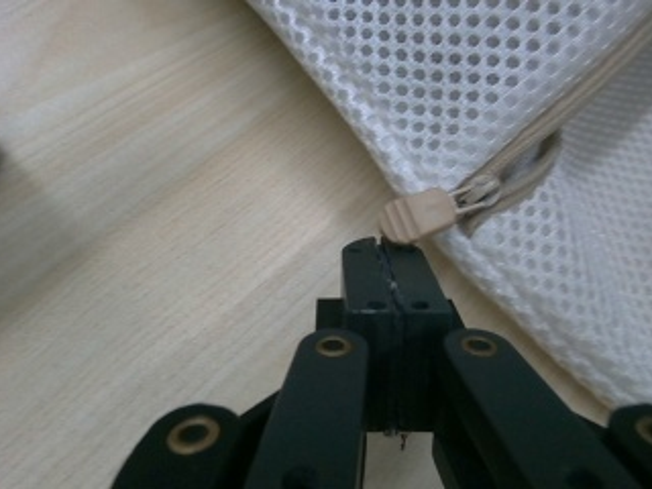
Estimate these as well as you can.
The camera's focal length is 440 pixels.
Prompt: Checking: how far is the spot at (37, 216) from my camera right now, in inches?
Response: 5

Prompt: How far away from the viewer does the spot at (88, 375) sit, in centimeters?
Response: 10

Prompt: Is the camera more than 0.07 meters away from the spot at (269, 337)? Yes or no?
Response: yes

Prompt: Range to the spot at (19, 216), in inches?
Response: 5

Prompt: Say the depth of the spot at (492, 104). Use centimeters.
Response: 9

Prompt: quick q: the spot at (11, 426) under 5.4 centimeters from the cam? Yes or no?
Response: no

